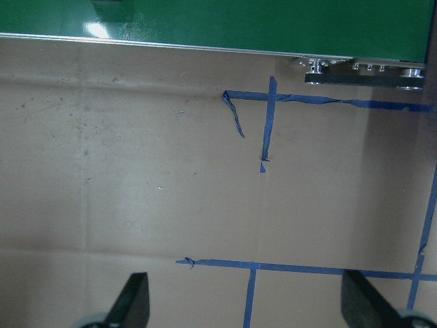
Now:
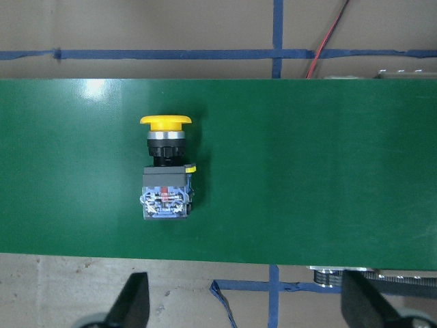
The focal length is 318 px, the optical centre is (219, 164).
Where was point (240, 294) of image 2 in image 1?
[244, 103]
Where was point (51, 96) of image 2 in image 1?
out of view
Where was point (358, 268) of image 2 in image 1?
[340, 60]
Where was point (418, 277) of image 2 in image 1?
[383, 67]
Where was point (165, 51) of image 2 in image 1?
out of view
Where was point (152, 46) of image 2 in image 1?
out of view
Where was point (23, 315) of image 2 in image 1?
[67, 115]
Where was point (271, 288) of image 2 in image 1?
[269, 98]
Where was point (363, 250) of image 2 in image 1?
[345, 45]
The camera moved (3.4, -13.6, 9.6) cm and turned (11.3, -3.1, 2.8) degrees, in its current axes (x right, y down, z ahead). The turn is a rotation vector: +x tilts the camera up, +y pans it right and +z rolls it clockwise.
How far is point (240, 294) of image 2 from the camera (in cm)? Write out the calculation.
Match in image 1: (244, 103)
Lens distortion: small
Without the rotation = (244, 103) rotated by (-11.3, 3.1, -2.8) degrees = (259, 165)
Disparity in y = 165 - 294 = -129 px
Pixels from centre = 165 - 164 = 1 px
Depth = (focal length · move down - pixels from centre · move ahead) / disparity = (318 · (-13.6) - 1 · 9.6) / (-129) = (-4324.8 - 9.6) / (-129) = -4334.4 / (-129) = 33.6 cm
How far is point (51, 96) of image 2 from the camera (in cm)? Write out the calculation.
Match in image 1: out of view, so can't triangulate
Estimated depth ≈ 27.5 cm
